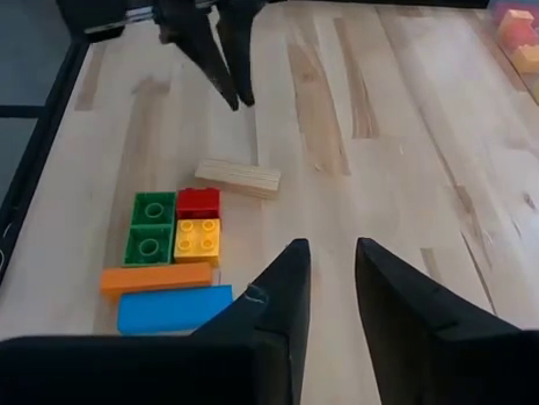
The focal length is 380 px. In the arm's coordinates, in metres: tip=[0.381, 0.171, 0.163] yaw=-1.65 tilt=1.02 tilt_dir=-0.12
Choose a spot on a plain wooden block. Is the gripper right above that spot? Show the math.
Plain wooden block: pixel (238, 175)
Where the gripper would land: (302, 383)
Offset right in the image ≈ -0.059 m
Offset up in the image ≈ 0.169 m
Image right, in the arm's axes = (cos(yaw), sin(yaw)) = (cos(-1.65), sin(-1.65)) = (-0.079, -0.997)
Image up, in the arm's axes = (-sin(yaw), cos(yaw)) = (0.997, -0.079)
Move = offset right × image right + offset up × image up = -0.059 × (-0.079, -0.997) + 0.169 × (0.997, -0.079) = (0.173, 0.045) m
Target = tip + move = (0.381, 0.171) + (0.173, 0.045) = (0.554, 0.216) m
Distance to move = √(0.173² + 0.045²) = 0.179 m
Lined up (within 0.02 m)? 0.179 ≥ 0.02, so no
